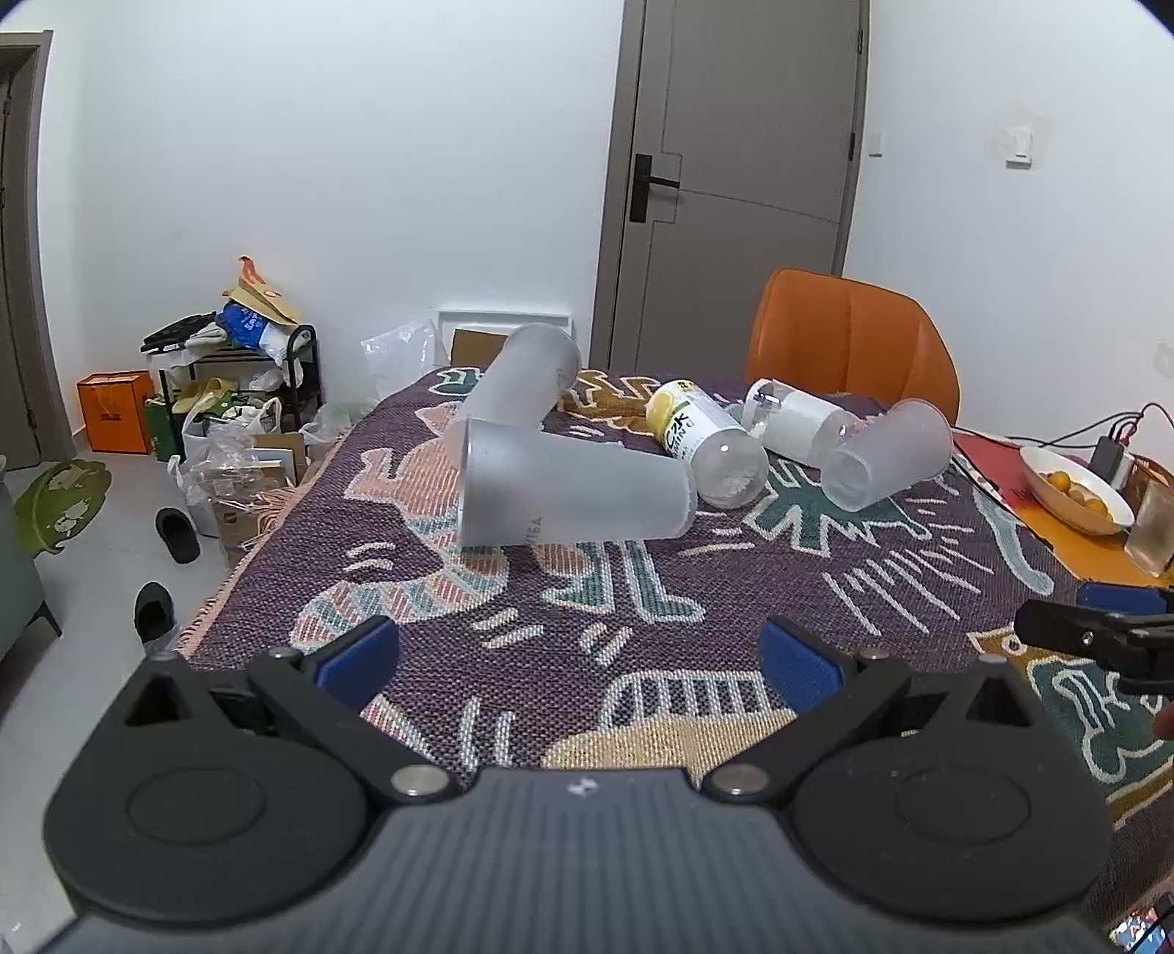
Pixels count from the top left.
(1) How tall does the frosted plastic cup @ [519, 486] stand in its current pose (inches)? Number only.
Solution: 3.1
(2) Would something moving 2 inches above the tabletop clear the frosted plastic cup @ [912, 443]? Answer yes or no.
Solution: no
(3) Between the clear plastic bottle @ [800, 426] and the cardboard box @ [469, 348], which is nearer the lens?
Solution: clear plastic bottle
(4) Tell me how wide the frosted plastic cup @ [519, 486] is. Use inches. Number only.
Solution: 2.5
